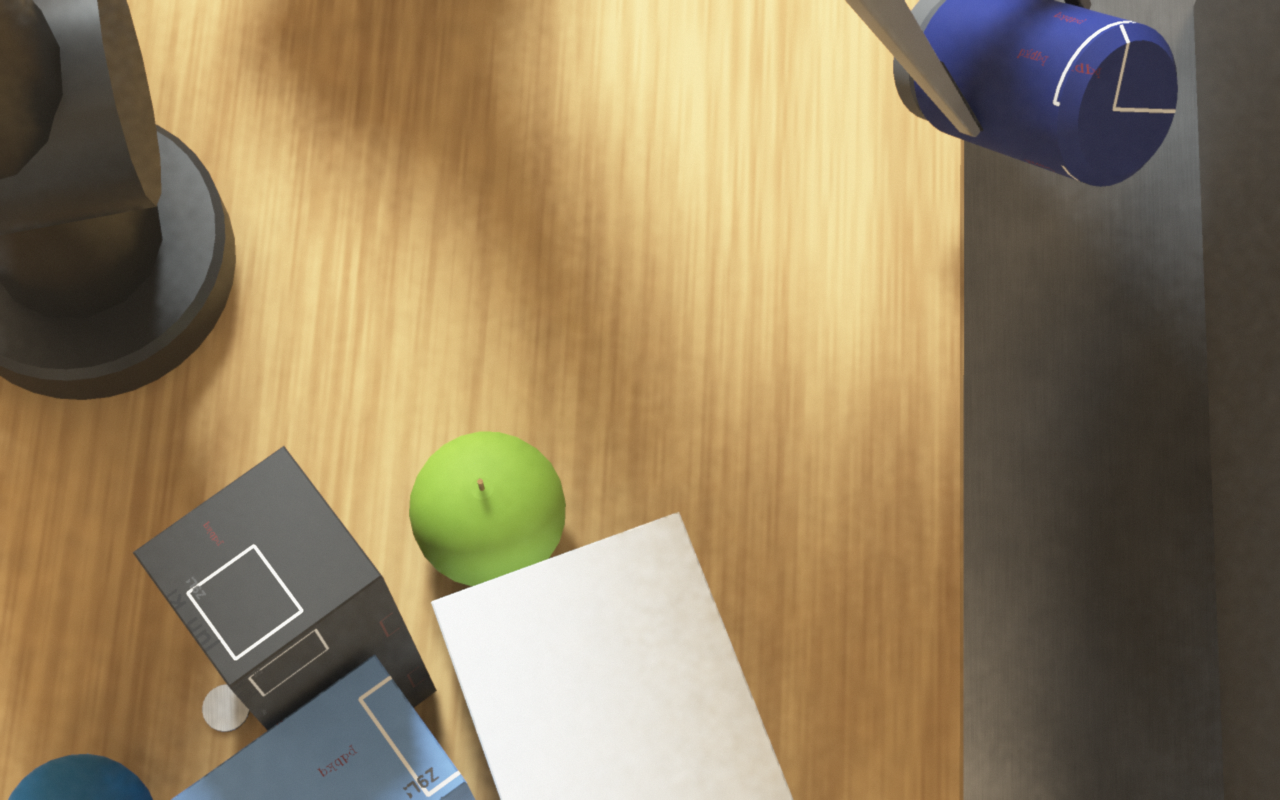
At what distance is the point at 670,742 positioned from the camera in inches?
36.53

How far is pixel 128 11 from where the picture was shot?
945 mm

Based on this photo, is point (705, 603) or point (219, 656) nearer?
point (219, 656)

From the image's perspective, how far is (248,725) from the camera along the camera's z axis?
3.265 feet

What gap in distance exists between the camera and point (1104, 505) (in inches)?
73.93

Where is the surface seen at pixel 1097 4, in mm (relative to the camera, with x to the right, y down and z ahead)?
(422, -365, 2038)

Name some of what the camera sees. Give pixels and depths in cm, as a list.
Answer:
- box (280,592): 80.8 cm
- coin (224,710): 99.6 cm

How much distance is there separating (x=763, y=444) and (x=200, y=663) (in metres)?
0.278

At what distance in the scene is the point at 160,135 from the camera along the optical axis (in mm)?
1056

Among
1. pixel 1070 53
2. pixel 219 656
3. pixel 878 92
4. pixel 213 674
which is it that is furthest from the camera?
pixel 878 92

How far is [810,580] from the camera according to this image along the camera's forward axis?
101.4 cm

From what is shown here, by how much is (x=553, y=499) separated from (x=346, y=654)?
0.151m

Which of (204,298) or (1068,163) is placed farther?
(204,298)

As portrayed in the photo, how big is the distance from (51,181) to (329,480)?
219 mm

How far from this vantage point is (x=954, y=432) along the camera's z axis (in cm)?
103.7

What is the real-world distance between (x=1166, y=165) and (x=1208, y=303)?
0.463 feet

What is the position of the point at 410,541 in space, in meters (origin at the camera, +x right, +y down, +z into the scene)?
(-0.106, 0.066, 1.023)

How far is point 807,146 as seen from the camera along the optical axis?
1088 millimetres
